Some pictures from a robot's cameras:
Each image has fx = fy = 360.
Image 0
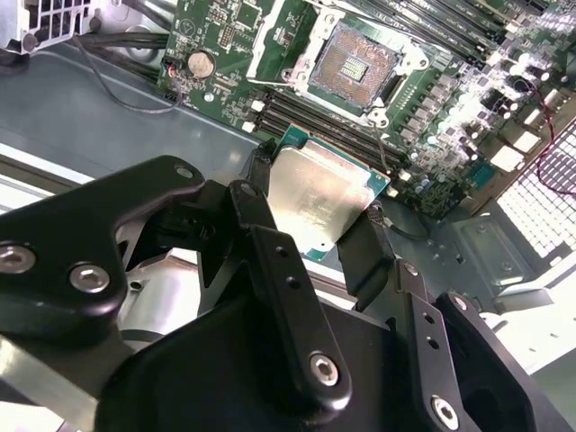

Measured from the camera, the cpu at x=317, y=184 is 14.5 centimetres away.
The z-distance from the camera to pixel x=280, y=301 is 7.4 centimetres.
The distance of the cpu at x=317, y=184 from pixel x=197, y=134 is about 17.6 centimetres.
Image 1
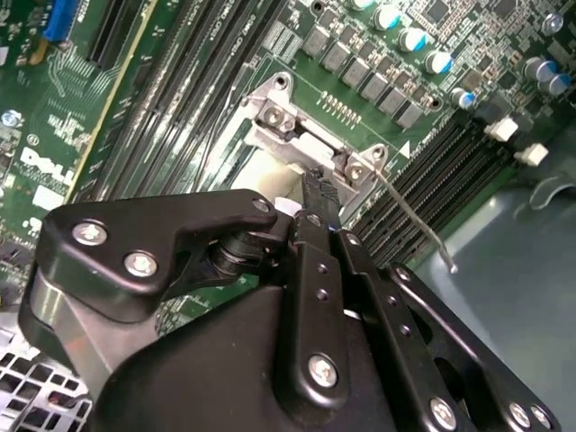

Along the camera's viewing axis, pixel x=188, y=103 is 15.6 centimetres out.
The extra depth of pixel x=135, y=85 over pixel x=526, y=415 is 5.8 centimetres.
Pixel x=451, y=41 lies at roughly 14.6 centimetres from the camera.
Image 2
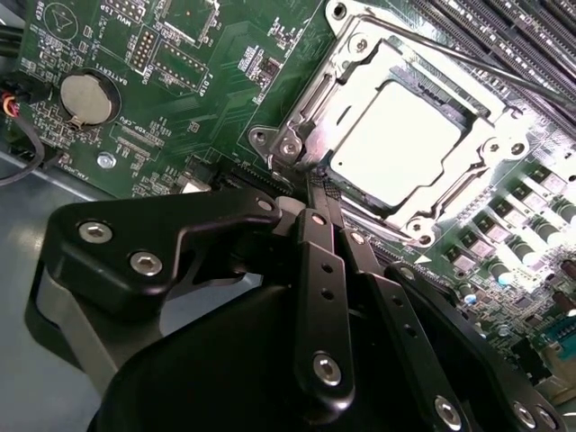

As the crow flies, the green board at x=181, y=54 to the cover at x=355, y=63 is 6.6 centimetres.
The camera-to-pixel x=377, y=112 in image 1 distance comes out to 16.0 centimetres.
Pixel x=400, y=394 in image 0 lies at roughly 7.4 centimetres from the camera.
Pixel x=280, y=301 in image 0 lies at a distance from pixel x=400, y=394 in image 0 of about 3.2 centimetres.
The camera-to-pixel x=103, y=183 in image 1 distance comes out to 17.1 centimetres.
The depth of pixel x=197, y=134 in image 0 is 29.0 centimetres.
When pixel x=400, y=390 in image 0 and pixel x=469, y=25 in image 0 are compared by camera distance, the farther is pixel x=469, y=25 in image 0.
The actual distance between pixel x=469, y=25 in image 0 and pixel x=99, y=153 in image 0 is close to 27.7 centimetres.
